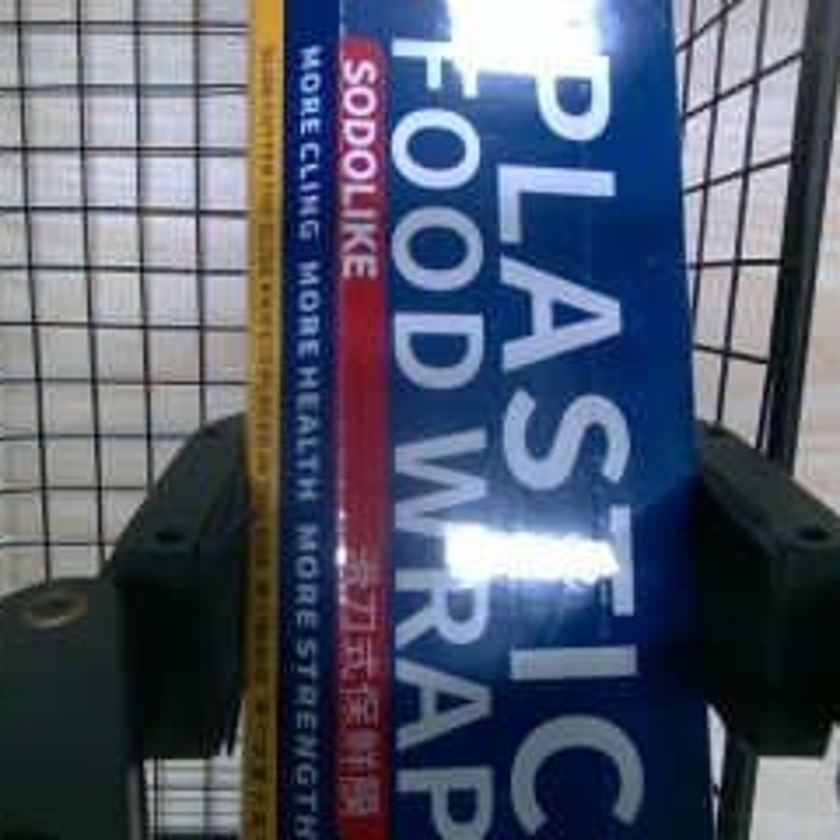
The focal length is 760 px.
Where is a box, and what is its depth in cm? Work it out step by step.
Pixel: (477, 705)
Opposite edges: (250, 419), (691, 419)
Size in pixels = 691 - 250 = 441 px
Real size ~ 4.6 cm
Distance = focal length * real size / size in pixels = 760 * 4.6 / 441 = 7.9 cm
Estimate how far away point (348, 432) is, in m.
0.075
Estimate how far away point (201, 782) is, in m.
0.195
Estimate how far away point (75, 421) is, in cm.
17.9
